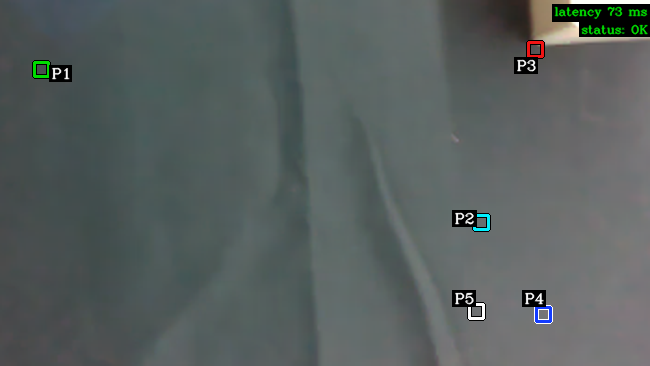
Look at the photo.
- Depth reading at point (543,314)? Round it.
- It's roughly 38 centimeters from the lens.
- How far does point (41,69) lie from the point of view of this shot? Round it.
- Estimated at 37 centimeters.
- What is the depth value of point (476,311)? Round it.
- Close to 38 centimeters.
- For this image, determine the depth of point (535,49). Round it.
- Looks like 37 centimeters.
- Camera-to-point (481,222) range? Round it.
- Depth: 38 centimeters.
